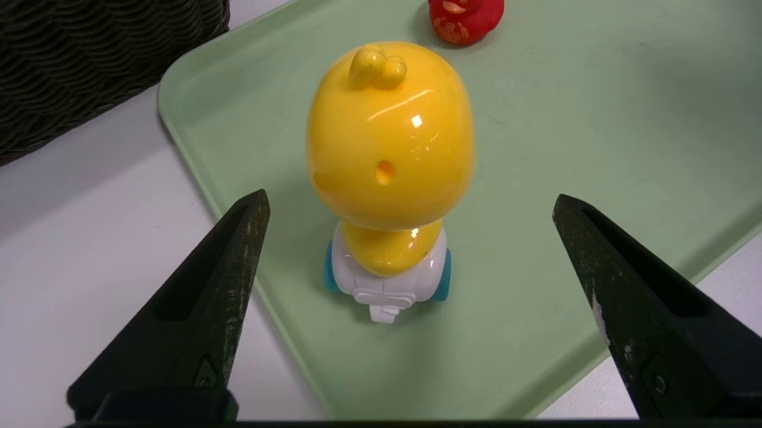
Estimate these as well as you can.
Prompt: After applying np.flipud to the image, which would appear lower, the yellow duck toy or the red rubber duck?
Response: the red rubber duck

Prompt: If I flick the green tray near (615, 84) sideways toward whichever left-or-right border of the image is closest, does it go right or left?
Response: right

Prompt: Cropping away the upper part of the picture bit by bit, which of the yellow duck toy or the red rubber duck is the last to remain?
Response: the yellow duck toy

